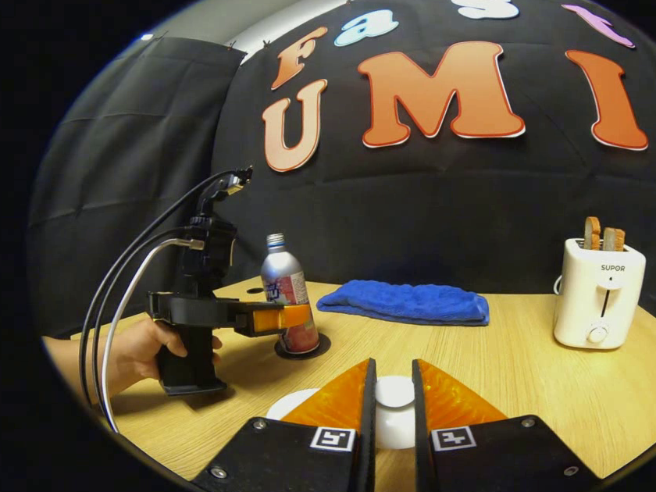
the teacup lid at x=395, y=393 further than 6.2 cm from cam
Yes
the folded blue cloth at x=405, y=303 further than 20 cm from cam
Yes
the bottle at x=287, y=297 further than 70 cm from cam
No
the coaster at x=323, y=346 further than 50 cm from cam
No
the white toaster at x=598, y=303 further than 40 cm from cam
No
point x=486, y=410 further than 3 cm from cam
Yes
